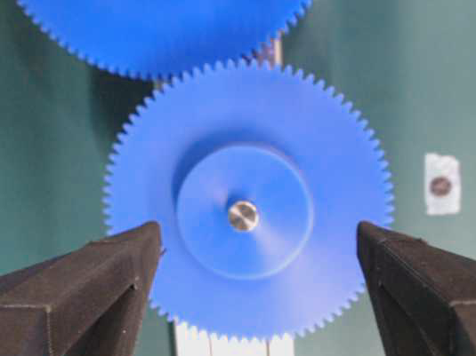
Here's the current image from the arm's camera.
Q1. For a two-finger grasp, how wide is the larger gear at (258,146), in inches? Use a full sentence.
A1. The width of the larger gear at (258,146) is 4.7 inches.

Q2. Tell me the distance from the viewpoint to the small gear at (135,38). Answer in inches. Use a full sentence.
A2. The small gear at (135,38) appears at a camera distance of 9.5 inches.

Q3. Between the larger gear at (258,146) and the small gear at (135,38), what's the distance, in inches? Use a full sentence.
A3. Measured in 3D, the distance from the larger gear at (258,146) to the small gear at (135,38) is 2.9 inches.

